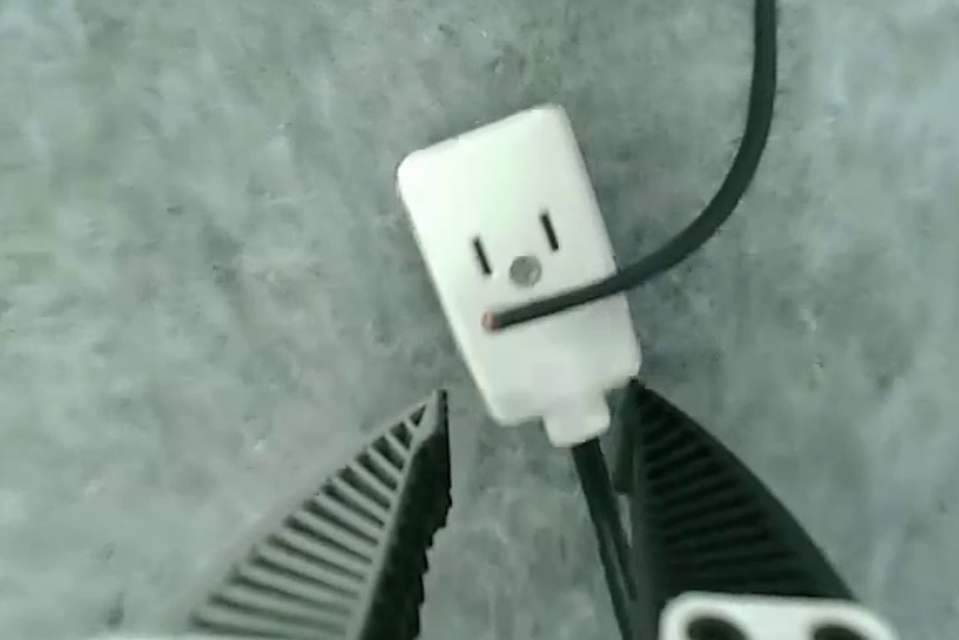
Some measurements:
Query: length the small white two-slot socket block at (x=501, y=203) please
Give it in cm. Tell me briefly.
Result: Probably 5.8 centimeters.
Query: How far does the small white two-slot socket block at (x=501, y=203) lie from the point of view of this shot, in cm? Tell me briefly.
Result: Approximately 12.7 centimeters.
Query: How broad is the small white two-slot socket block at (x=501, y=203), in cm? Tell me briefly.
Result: About 3.1 centimeters across.
